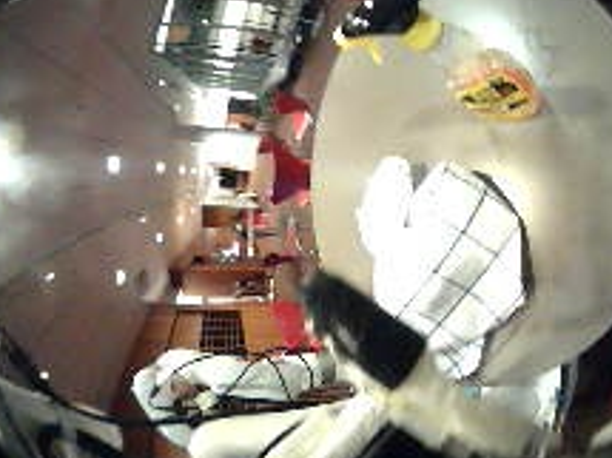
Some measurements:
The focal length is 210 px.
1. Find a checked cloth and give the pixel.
448,260
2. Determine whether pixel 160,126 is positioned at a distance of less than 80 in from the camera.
no
